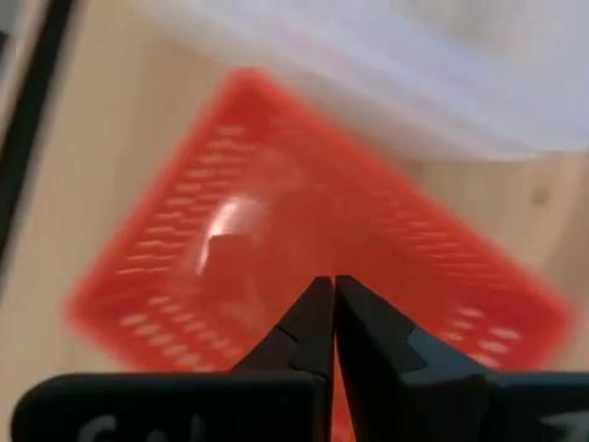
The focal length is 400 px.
Quick one: how much further out is the spot at pixel (480, 108) than the spot at pixel (263, 246)? I need it in cm.

The spot at pixel (480, 108) is 3.5 centimeters farther back.

How far is the spot at pixel (409, 335) from me, looking through this camera? I need it in cm.

Approximately 7.0 centimeters.

Give the depth of the spot at pixel (511, 179) relative to the camera. I need it in cm.

Somewhere near 24.4 centimeters.

Work out how far the spot at pixel (315, 85) is from the spot at pixel (263, 246). I need it in cm.

My estimate is 10.5 centimeters.

Give me the range from the camera to the spot at pixel (477, 27). I need it in cm.

24.2 centimeters or so.

